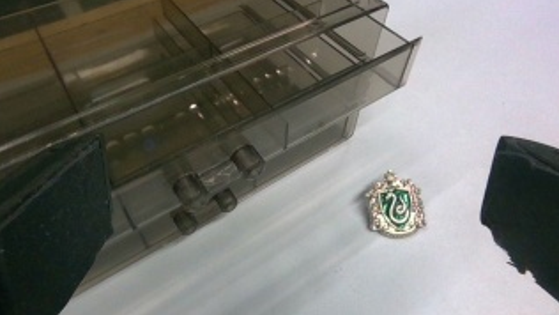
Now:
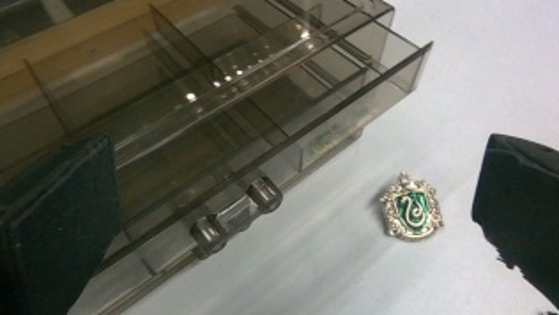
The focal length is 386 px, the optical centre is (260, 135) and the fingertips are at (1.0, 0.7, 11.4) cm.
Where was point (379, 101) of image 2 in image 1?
[366, 94]
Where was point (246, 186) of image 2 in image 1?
[230, 151]
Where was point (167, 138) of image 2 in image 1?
[154, 101]
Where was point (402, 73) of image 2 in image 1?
[388, 65]
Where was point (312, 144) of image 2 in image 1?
[299, 124]
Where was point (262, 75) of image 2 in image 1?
[250, 54]
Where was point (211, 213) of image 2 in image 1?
[194, 172]
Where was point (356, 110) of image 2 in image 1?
[343, 99]
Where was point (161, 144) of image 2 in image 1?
[152, 104]
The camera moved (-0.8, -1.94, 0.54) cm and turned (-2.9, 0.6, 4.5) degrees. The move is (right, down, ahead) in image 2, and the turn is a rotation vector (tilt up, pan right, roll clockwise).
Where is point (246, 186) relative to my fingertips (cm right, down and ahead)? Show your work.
In image 1: (230, 151)
Lens distortion: small
Corrected for the turn = (230, 151) rotated by (2.9, -0.6, -4.5) degrees = (227, 134)
Disparity in y = 134 − 186 = -52 px
Pixels from centre = 134 − 135 = -1 px
Depth = (focal length × move down − pixels from centre × move ahead) ÷ disparity = (386 × (-1.94) − (-1) × 0.54) ÷ (-52) = (-748.84 − (-0.54)) ÷ (-52) = -748.3 ÷ (-52) = 14.4 cm
Right of the camera = (x − centre x) × depth ÷ focal length = (246 − 260) × 14.4 ÷ 386 = -0.5 cm
Down from the camera = (y − centre y) × depth ÷ focal length = (186 − 135) × 14.4 ÷ 386 = 1.9 cm
From the fingertips = (right, down, depth) − fingertips = (-0.5, 1.9, 14.4) − (1.0, 0.7, 11.4) = (-1.5, 1.2, 3.0) cm
If I closed now, would that point be between the fingertips? no
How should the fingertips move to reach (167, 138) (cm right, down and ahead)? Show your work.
In image 1: (154, 101)
Lens distortion: small
Corrected for the turn = (154, 101) rotated by (2.9, -0.6, -4.5) degrees = (146, 90)
Disparity in y = 90 − 138 = -48 px
Pixels from centre = 90 − 135 = -45 px
Depth = (focal length × move down − pixels from centre × move ahead) ÷ disparity = (386 × (-1.94) − (-45) × 0.54) ÷ (-48) = (-748.84 − (-24.3)) ÷ (-48) = -724.54 ÷ (-48) = 15.1 cm
Right of the camera = (x − centre x) × depth ÷ focal length = (167 − 260) × 15.1 ÷ 386 = -3.6 cm
Down from the camera = (y − centre y) × depth ÷ focal length = (138 − 135) × 15.1 ÷ 386 = 0.1 cm
From the fingertips = (right, down, depth) − fingertips = (-3.6, 0.1, 15.1) − (1.0, 0.7, 11.4) = (-4.6, -0.6, 3.7) cm
If I closed now, would that point be between the fingertips? no
